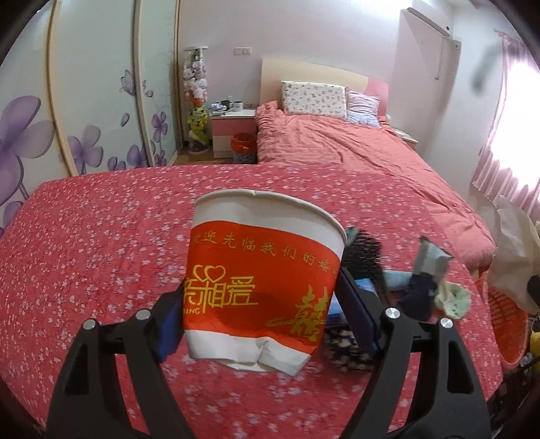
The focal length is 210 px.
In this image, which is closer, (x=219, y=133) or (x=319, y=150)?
(x=319, y=150)

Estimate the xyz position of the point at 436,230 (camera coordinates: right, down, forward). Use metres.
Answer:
(0.352, 0.020, 0.332)

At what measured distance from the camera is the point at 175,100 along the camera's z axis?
1680mm

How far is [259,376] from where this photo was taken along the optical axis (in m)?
0.158

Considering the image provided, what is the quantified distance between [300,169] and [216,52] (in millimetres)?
1921

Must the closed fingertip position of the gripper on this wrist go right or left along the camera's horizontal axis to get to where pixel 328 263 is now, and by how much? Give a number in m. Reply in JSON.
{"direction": "right", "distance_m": 0.029}

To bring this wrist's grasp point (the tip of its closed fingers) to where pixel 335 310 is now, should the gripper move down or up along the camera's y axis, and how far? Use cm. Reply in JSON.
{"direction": "down", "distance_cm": 4.9}

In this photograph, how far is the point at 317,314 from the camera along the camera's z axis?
0.085m

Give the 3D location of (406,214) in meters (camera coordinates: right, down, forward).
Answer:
(0.285, -0.013, 0.361)

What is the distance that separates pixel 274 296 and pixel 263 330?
0.016 meters

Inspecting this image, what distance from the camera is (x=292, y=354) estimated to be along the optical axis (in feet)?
0.241

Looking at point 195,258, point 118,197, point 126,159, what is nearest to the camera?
point 195,258

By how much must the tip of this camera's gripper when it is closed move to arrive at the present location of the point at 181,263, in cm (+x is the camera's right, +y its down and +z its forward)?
(-11.2, 2.0, 11.5)

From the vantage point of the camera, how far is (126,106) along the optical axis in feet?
3.056

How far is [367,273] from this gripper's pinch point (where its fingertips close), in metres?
0.155

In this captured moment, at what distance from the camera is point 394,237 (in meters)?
0.309

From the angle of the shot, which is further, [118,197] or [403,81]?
[403,81]

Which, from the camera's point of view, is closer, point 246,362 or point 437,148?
point 246,362

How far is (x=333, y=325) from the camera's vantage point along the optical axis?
0.170 metres

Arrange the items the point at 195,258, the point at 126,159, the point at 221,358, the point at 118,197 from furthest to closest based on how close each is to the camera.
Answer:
1. the point at 126,159
2. the point at 118,197
3. the point at 195,258
4. the point at 221,358

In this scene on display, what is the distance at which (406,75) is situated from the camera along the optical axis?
63.99 inches

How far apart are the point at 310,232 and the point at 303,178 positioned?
34.1cm

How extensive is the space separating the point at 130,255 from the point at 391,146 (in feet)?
6.030

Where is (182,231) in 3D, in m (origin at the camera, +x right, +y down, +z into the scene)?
(-0.126, 0.015, 0.286)

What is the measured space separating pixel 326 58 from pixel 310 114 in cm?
73.1

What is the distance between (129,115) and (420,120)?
3.217 metres

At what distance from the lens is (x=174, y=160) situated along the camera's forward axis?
1904 millimetres
